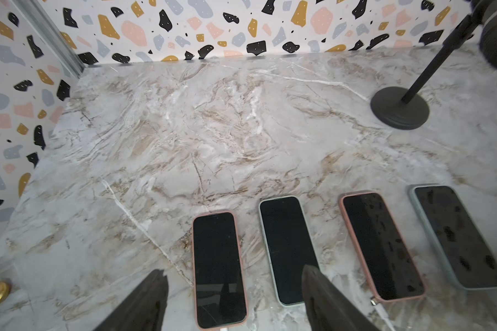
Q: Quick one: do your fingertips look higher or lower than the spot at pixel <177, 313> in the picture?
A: Higher
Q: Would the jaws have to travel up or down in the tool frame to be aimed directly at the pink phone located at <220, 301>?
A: Down
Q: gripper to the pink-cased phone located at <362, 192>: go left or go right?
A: Right
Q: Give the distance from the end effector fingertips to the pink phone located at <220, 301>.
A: Approx. 8.0 inches
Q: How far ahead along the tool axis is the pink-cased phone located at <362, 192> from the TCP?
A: Approx. 8.8 inches
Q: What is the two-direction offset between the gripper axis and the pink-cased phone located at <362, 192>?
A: Right 9.1 inches, down 3.7 inches
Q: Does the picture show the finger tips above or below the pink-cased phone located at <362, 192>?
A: Below
